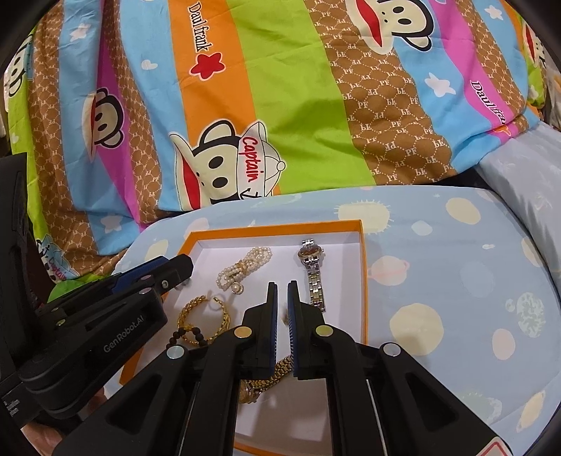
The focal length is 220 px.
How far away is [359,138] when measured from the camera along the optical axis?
0.304 meters

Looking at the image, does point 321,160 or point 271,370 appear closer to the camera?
point 271,370

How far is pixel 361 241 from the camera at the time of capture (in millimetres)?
195

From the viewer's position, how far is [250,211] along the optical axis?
31.3cm

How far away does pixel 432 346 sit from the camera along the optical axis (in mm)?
123

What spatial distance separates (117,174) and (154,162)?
14.7 centimetres

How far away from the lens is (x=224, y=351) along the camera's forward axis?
6.5 cm

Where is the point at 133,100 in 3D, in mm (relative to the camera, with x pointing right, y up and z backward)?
(-361, 330, -361)

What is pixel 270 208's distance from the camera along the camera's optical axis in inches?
11.97

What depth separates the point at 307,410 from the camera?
4.75 inches

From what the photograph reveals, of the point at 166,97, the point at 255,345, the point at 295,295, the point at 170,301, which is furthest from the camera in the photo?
the point at 166,97

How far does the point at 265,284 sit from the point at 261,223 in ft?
0.318

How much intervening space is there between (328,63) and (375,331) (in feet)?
1.281

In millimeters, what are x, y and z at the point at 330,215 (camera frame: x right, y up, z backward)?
(59, 24, -259)

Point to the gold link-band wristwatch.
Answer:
[282,368]

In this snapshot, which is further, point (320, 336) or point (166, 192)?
point (166, 192)

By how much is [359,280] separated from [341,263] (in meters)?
0.027

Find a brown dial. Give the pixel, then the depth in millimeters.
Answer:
(310, 252), 215 millimeters

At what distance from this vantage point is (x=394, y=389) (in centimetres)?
4.5
